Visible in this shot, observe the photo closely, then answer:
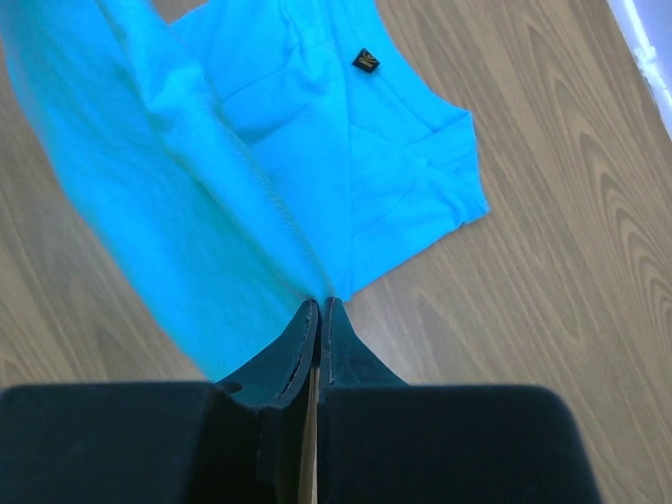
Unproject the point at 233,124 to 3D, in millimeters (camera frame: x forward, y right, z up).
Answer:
(286, -72, 90)

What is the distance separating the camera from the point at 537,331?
1.024ft

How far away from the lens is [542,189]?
31.3 centimetres

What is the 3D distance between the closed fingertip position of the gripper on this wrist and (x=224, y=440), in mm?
112

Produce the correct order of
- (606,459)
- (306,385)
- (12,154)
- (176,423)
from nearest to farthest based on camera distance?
(176,423), (306,385), (12,154), (606,459)

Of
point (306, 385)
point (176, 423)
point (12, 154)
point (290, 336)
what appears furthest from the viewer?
point (12, 154)

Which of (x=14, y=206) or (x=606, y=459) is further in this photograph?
(x=606, y=459)

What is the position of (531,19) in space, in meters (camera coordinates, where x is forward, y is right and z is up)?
(0.313, 0.148, 0.180)

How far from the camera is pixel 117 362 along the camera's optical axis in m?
0.291

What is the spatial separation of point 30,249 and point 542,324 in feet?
1.229

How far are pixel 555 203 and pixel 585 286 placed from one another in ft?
0.221

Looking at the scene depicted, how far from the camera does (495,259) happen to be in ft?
1.016

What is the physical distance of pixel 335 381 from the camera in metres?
0.078

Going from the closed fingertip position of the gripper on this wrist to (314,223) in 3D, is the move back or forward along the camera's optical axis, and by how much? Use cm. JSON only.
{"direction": "forward", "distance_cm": 14.6}

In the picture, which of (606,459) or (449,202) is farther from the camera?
(606,459)

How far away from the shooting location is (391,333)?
0.998 ft

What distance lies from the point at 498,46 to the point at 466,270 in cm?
17.1

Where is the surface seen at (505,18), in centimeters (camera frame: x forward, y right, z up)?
(31.1, 12.7, 17.9)

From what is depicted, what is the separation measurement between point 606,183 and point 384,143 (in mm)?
176

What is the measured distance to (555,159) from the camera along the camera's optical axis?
1.028ft

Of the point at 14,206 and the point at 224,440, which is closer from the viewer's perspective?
the point at 224,440

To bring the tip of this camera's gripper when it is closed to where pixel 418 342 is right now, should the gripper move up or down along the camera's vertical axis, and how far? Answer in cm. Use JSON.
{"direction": "down", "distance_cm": 4.5}

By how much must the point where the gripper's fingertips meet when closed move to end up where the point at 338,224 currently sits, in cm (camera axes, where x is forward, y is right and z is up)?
(14.7, 0.6, 4.1)

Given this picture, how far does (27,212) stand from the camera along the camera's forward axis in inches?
11.30

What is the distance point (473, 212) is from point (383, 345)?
11.5cm

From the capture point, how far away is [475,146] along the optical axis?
0.982 feet

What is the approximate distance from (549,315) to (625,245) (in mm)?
82
